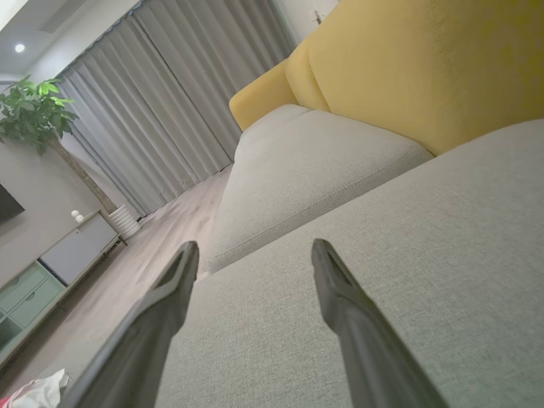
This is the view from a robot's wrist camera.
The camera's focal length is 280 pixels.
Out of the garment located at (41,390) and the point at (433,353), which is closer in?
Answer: I'd say the point at (433,353).
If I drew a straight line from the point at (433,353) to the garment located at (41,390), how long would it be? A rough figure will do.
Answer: That's roughly 0.5m.
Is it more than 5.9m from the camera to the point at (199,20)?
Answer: No
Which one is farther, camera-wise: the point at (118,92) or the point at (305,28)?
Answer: It would be the point at (118,92).
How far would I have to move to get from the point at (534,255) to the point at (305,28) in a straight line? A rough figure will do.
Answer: Roughly 2.7m in a straight line.
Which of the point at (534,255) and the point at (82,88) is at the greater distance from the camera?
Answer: The point at (82,88) is deeper.
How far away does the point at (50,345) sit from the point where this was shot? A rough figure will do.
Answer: It's about 1.7m away.
